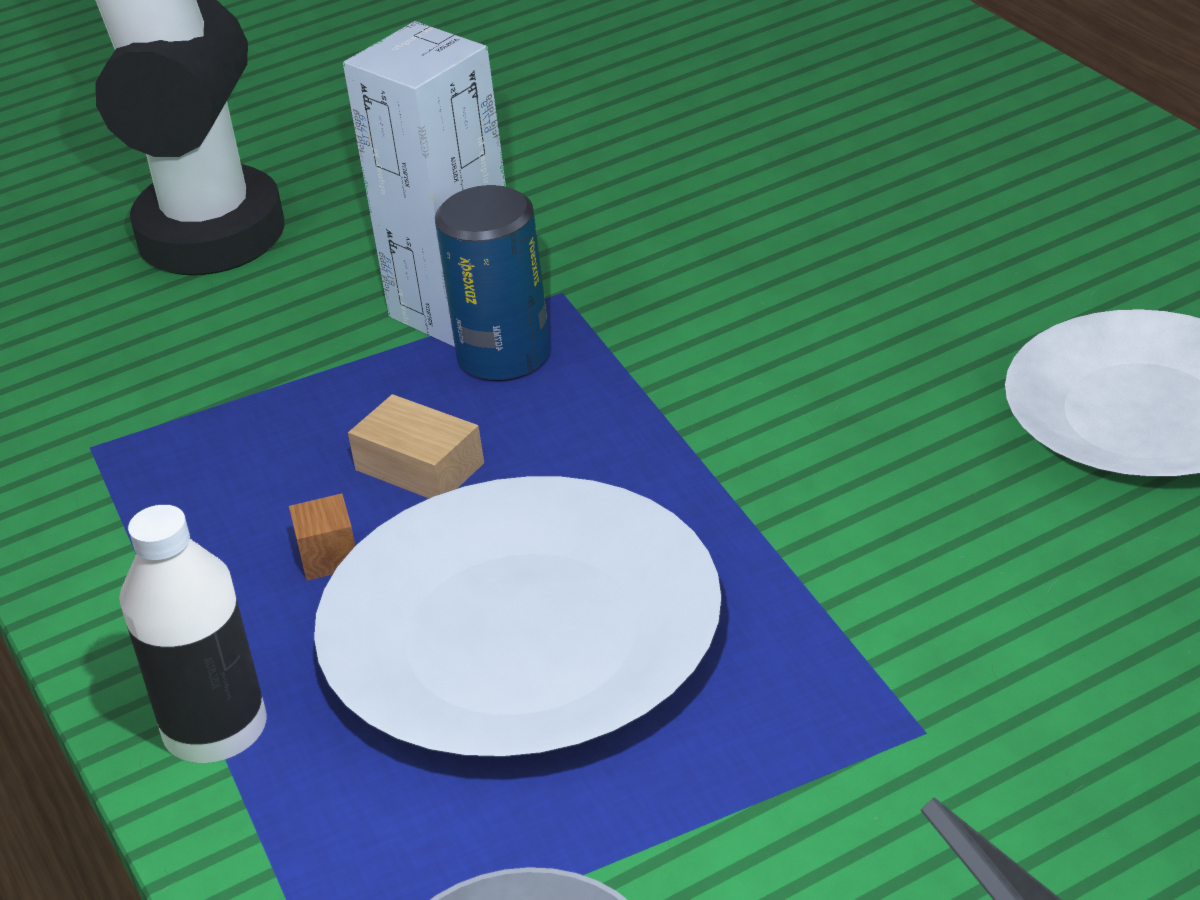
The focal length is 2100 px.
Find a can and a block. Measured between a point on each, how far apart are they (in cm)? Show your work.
Can: at (493, 282), depth: about 139.2 cm
Block: at (416, 447), depth: about 134.6 cm
Gap across the image: about 11.9 cm
Depth gap = 139.2 - 134.6 = 4.6 cm
Total distance = sqrt(gap across the image^2 + depth gap^2) = sqrt(11.9^2 + 4.6^2) = 12.8 cm
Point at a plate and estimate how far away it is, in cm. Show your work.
Location: (517, 616)
Edge pixels: (318, 655), (717, 576)
Size in pixels = sqrt((717 - 318)^2 + (655 - 576)^2) = 407 px
True size: about 23.7 cm
Distance from the camera = focal length * true size / size in pixels = 2100 * 23.7 / 407 = 122.3 cm
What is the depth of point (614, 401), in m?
1.42
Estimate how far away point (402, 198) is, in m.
1.43
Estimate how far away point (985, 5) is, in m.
3.22
